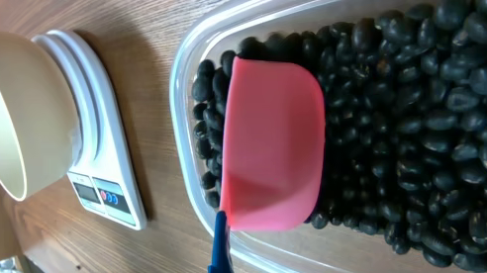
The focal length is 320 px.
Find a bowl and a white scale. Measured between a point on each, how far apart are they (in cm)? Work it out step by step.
Bowl: pixel (11, 85), depth ≈ 25.0 cm
White scale: pixel (99, 173), depth ≈ 36.3 cm
Gap in the image plane ≈ 7.3 cm
Depth gap = 36.3 − 25.0 = 11.3 cm
Distance = √(gap in the image plane² + depth gap²) = √(7.3² + 11.3²) = 13.5 cm
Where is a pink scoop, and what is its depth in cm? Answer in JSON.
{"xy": [275, 112], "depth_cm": 11.9}
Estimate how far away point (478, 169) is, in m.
0.112
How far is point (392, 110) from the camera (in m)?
0.134
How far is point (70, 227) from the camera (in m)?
0.585
